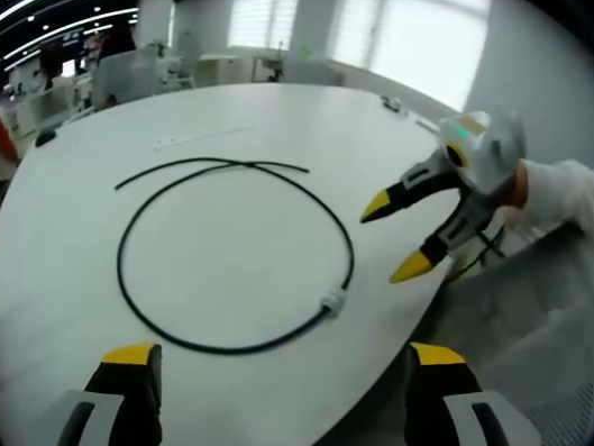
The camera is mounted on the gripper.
Seen from the camera, the spot at pixel column 428, row 69 lies at a depth of 168.1 centimeters.
The spot at pixel column 409, row 160 sits 69.0 centimeters from the camera.
A string stretched from the spot at pixel column 299, row 119 to the spot at pixel column 409, row 160 would measure 37.7 centimeters.
The spot at pixel column 299, row 119 appears at a camera distance of 72.8 centimeters.
